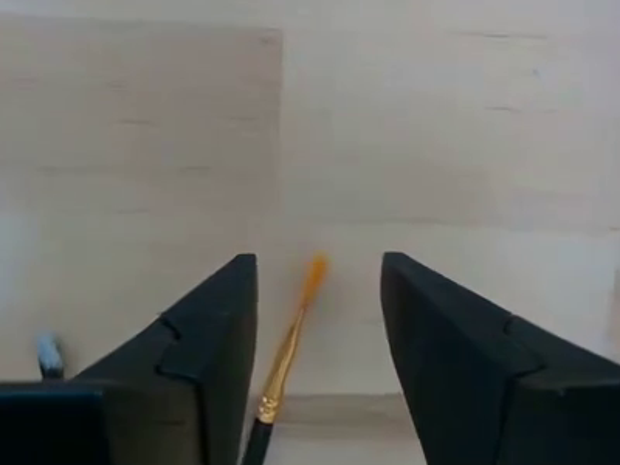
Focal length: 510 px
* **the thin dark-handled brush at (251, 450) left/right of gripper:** Left
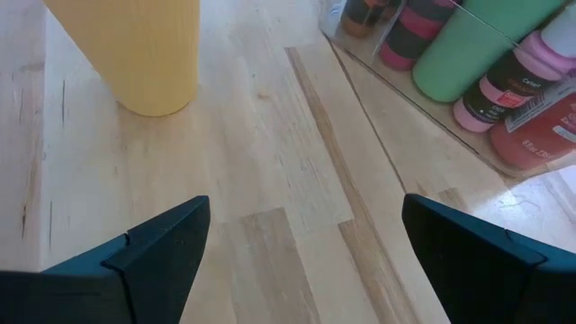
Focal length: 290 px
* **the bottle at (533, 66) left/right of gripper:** Right
